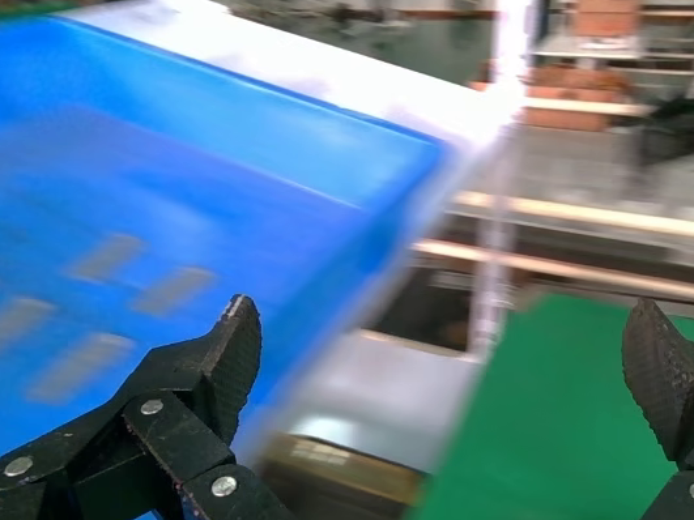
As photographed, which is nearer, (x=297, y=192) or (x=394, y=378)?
(x=297, y=192)

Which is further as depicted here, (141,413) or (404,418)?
(404,418)

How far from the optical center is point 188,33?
0.689m

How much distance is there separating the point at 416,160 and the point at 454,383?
50.8 cm

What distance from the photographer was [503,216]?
2.406 feet

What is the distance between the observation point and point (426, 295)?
1650mm

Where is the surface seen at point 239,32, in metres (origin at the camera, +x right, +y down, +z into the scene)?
(-0.123, -0.267, 0.698)

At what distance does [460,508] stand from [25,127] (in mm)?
483

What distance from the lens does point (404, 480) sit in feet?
2.143

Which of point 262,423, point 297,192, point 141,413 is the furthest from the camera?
point 297,192

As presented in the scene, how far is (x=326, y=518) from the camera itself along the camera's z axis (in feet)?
2.057

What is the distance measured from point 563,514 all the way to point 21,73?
1.878 feet

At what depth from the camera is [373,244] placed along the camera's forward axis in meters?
0.328

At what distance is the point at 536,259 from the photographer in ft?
3.343

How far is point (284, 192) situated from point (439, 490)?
0.327 metres

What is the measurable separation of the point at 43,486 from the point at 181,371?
3.5 cm

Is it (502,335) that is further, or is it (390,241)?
(502,335)

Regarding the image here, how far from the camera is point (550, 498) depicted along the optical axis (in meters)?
0.524

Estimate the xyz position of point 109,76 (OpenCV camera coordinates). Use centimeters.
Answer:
(-18.1, -14.1, 46.8)

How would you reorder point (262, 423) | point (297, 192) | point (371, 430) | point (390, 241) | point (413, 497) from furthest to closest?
point (371, 430) > point (413, 497) > point (297, 192) > point (390, 241) > point (262, 423)

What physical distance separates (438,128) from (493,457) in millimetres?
351

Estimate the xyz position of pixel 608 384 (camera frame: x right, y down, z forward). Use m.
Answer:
(0.315, 0.150, 0.647)

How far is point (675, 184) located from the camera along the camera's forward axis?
1.077m
